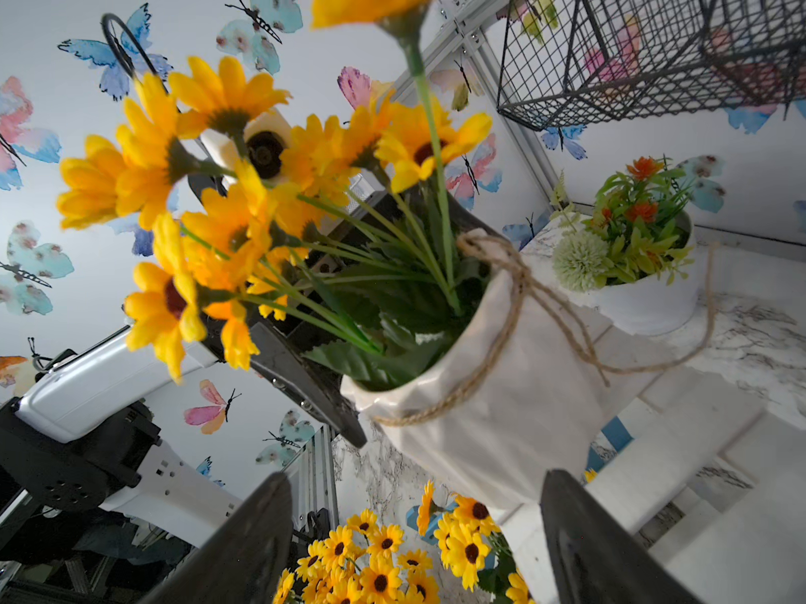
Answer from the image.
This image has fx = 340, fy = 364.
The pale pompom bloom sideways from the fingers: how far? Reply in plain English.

Maybe 191 millimeters right.

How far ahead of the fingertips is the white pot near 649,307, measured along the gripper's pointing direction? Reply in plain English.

285 millimeters in the pointing direction.

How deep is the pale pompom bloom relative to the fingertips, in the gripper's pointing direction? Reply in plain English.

About 293 millimeters, forward only.

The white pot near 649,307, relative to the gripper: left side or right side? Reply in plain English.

That's right.

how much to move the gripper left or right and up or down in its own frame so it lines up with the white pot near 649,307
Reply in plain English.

It's 275 millimeters right and 93 millimeters down in the gripper's frame.

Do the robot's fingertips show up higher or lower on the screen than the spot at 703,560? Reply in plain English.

The robot's fingertips are higher in the photo.

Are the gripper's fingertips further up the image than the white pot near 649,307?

No.

